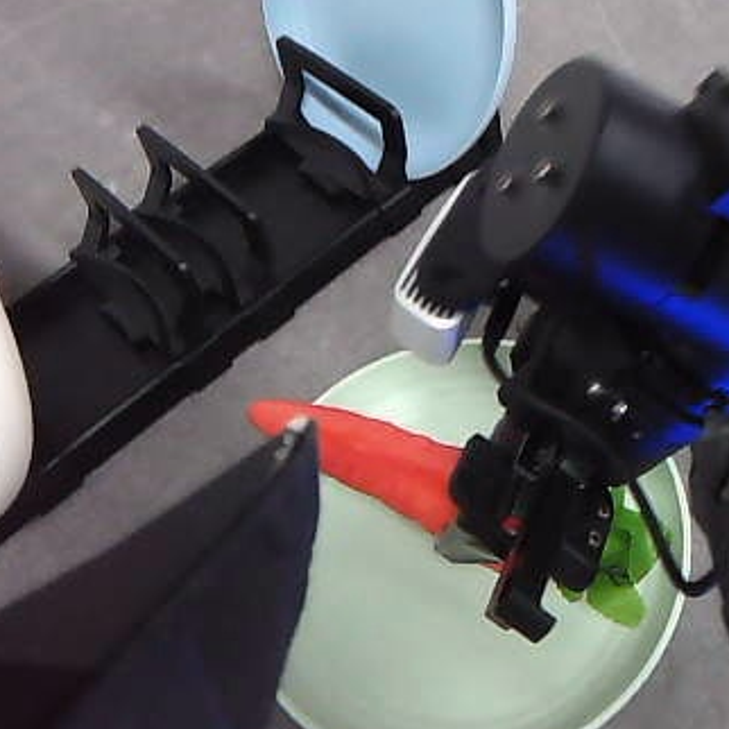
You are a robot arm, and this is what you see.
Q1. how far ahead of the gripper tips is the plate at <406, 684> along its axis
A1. 0.223 m

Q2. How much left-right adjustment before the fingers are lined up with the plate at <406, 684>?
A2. Left: 0.043 m

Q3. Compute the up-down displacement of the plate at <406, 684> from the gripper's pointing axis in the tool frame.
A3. Down: 0.250 m

